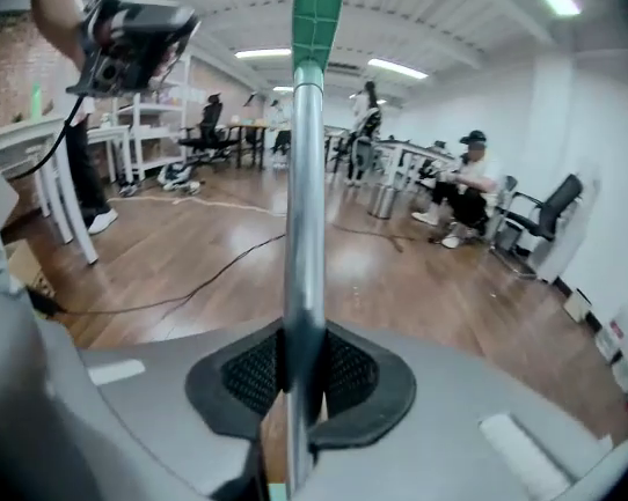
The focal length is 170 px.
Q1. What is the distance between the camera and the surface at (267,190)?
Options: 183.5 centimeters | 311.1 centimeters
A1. 183.5 centimeters

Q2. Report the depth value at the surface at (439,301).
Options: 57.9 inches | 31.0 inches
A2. 31.0 inches

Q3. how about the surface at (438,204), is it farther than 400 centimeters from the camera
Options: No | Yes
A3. No

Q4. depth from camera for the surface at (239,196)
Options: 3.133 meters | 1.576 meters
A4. 1.576 meters

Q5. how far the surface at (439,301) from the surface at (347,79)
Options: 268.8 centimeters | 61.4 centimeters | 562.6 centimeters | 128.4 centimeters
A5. 562.6 centimeters

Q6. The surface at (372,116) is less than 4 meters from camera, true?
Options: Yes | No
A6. Yes

